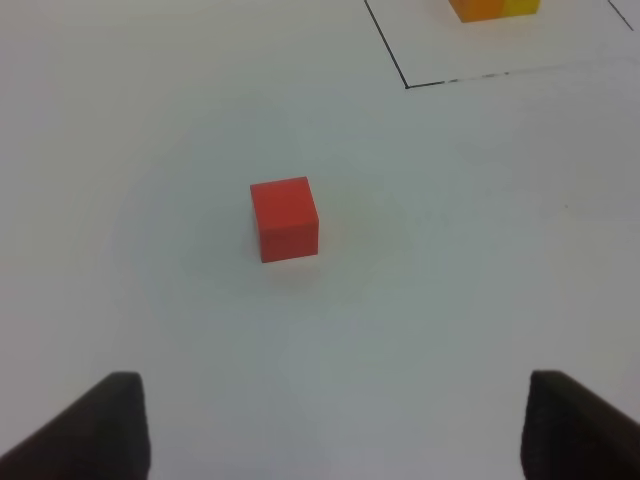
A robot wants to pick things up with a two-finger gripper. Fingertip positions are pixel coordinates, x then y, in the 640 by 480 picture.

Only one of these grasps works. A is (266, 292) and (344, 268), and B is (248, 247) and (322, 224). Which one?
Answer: B

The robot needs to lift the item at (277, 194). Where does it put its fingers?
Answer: [[241, 237], [328, 222]]

